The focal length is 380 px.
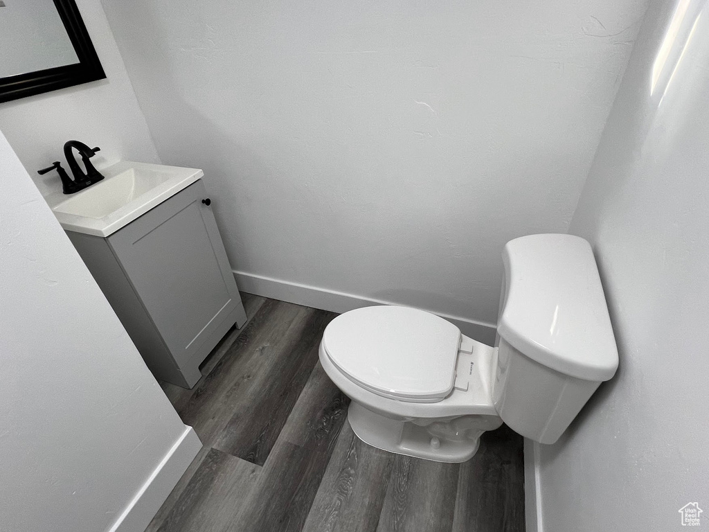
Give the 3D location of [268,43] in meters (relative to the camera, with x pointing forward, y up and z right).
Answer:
(1.24, 0.72, -0.28)

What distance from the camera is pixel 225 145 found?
5.09 ft

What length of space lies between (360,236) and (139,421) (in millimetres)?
977

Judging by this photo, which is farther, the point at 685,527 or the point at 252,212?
the point at 252,212

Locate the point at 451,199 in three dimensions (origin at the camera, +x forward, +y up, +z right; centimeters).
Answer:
(133, 23, 34)

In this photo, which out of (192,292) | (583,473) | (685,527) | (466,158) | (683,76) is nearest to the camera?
(685,527)

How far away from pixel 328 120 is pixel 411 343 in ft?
2.61

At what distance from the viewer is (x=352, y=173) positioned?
142cm

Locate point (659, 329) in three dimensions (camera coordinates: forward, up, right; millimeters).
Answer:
(599, -99, 475)

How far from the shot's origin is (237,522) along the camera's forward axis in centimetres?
118

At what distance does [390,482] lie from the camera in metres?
1.25

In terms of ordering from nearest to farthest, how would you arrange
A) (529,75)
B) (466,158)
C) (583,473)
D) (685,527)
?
(685,527) → (583,473) → (529,75) → (466,158)

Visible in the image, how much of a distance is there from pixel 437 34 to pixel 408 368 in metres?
0.93

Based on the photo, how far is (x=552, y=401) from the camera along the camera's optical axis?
810mm

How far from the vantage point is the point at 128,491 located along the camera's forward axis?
1107mm

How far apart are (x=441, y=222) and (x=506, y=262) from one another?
1.47 ft

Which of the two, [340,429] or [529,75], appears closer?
[529,75]

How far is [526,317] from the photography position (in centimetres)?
79

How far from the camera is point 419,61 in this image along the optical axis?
1.12 meters

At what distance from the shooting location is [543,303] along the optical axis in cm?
81

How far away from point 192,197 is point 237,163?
0.89 feet

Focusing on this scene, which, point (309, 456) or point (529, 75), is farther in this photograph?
point (309, 456)

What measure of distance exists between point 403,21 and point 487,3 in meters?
0.22
